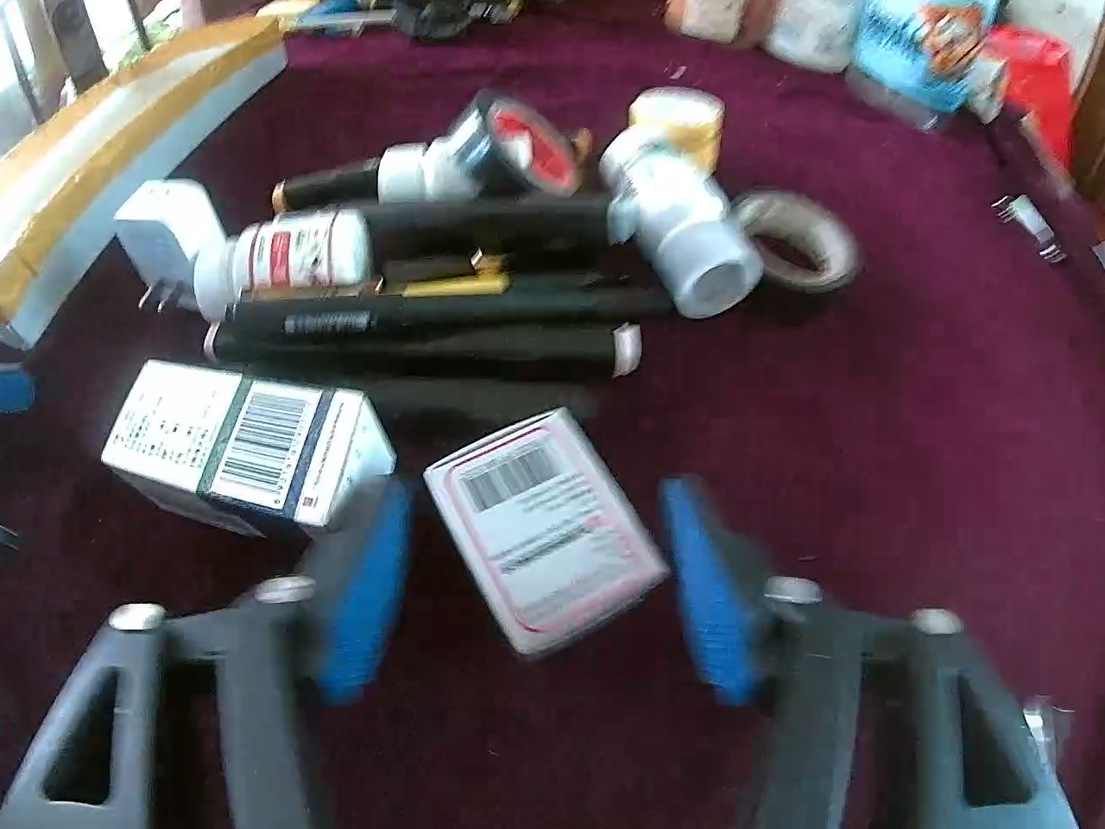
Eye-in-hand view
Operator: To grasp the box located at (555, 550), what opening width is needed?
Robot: 3.6 centimeters
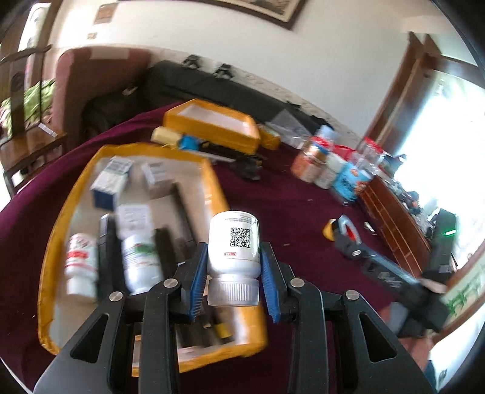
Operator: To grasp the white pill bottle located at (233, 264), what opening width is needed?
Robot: 3.0 centimeters
